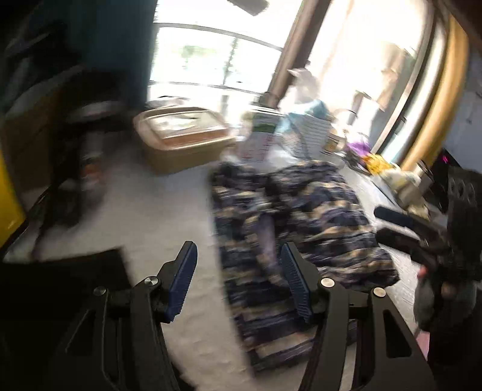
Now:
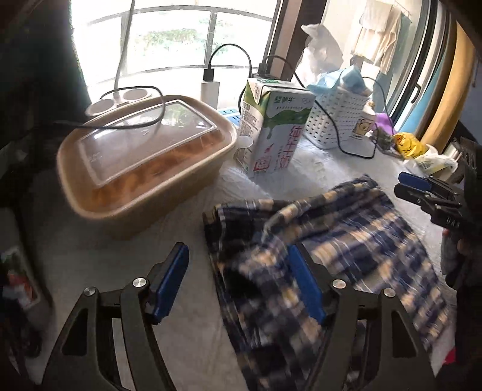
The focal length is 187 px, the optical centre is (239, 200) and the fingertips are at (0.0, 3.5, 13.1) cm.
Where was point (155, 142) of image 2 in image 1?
[189, 128]
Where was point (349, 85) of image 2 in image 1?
[314, 112]
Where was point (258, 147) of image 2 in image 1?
[246, 143]
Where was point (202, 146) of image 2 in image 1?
[215, 135]
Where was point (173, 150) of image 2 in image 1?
[198, 133]
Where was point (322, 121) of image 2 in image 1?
[295, 137]
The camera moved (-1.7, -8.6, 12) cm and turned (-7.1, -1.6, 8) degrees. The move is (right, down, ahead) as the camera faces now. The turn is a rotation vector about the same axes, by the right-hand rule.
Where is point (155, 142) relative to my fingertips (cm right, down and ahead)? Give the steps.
Same point in image 1: (189, 128)
Lens distortion: too large to triangulate
Depth ≈ 13.5 cm
Right of the camera ≈ -6.8 cm
Down from the camera ≈ -4.7 cm
Offset = (right, down, depth) - fingertips = (-6.8, -4.7, 13.5) - (0.0, 3.5, 13.1) = (-6.8, -8.2, 0.4) cm
Would closing now pinch that exact spot? no
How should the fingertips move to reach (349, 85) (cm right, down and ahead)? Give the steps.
Same point in image 1: (314, 112)
Lens distortion: too large to triangulate
Depth ≈ 19.4 cm
Right of the camera ≈ 15.8 cm
Down from the camera ≈ -16.5 cm
Offset = (right, down, depth) - fingertips = (15.8, -16.5, 19.4) - (0.0, 3.5, 13.1) = (15.8, -20.0, 6.3) cm
Would closing now pinch that exact spot? no
